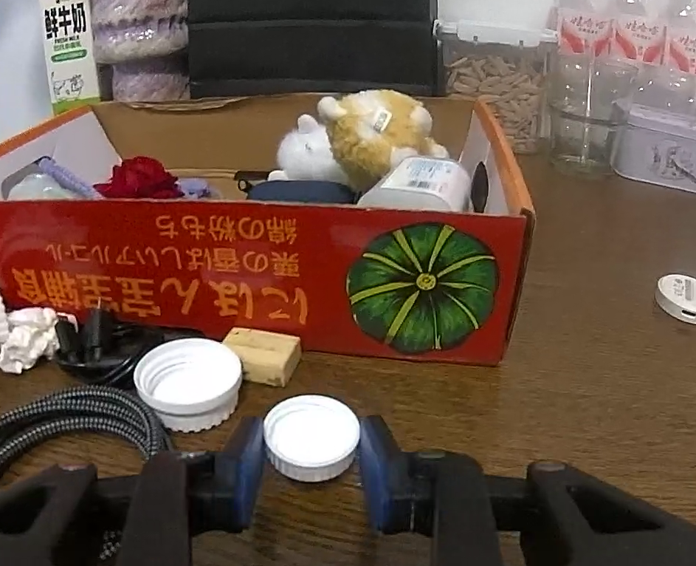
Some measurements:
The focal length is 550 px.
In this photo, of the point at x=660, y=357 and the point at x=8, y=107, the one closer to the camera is the point at x=660, y=357.
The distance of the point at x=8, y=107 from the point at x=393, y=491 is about 947 millimeters.
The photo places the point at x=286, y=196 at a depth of 331 millimeters.
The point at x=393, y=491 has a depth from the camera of 97 millimeters.
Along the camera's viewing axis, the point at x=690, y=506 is 162 millimeters out.
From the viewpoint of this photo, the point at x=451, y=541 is 69 millimeters away.
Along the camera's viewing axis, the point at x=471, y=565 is 62 millimeters out.
